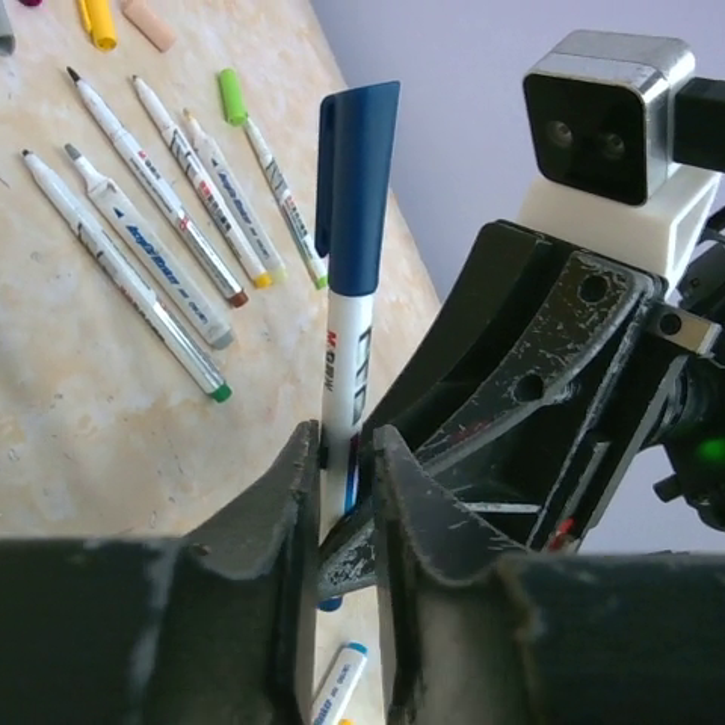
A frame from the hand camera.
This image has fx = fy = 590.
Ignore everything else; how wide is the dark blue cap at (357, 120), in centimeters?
A gripper closing on the dark blue cap at (357, 120) needs an opening of about 1.4 cm.
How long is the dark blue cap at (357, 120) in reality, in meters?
Based on the photo, the length of the dark blue cap at (357, 120) is estimated at 0.039 m.
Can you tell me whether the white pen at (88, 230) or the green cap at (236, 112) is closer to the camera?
In this photo, of the white pen at (88, 230) and the green cap at (236, 112), the one closer to the camera is the white pen.
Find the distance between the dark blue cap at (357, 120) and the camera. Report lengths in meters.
In this image, the depth of the dark blue cap at (357, 120) is roughly 0.107 m.
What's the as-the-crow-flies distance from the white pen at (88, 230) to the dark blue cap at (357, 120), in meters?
The segment joining the white pen at (88, 230) and the dark blue cap at (357, 120) has a length of 0.169 m.
